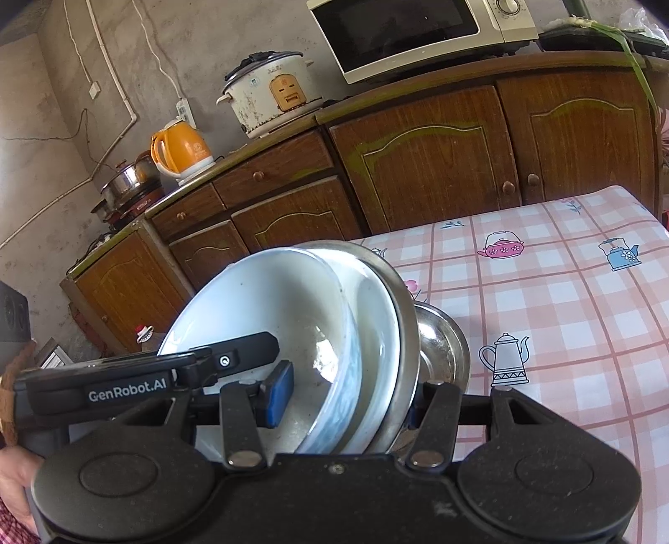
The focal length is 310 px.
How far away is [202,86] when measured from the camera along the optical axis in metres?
1.02

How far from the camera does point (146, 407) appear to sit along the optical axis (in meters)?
0.07

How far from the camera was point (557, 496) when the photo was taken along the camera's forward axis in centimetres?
3.7

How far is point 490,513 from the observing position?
1.48 inches

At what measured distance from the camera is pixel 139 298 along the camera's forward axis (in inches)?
40.02

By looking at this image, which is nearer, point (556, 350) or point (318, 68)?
point (556, 350)

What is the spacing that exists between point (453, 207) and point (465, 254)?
25.7 centimetres

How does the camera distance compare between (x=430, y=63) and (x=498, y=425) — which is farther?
(x=430, y=63)

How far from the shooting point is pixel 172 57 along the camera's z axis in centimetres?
94.3

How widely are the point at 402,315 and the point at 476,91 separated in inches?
21.54

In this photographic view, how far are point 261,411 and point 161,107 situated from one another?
161.4cm

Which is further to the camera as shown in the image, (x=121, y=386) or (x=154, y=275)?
(x=154, y=275)

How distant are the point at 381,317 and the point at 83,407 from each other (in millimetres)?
122

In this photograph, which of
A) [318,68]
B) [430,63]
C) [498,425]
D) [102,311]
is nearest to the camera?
[498,425]

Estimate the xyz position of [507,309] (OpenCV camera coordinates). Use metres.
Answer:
(0.182, 0.016, 0.294)

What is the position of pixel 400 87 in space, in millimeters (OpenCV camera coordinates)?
(120, -383, 478)

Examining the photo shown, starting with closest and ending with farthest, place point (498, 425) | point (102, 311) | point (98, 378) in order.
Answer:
point (498, 425) → point (98, 378) → point (102, 311)

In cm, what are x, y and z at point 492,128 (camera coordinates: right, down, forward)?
(29.3, -31.1, 47.1)

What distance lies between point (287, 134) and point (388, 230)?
1.043ft

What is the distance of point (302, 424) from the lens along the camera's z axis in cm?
13.4

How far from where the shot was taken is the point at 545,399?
0.20 metres

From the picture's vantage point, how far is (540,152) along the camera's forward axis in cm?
46.0

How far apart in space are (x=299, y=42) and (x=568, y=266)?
42.35 inches
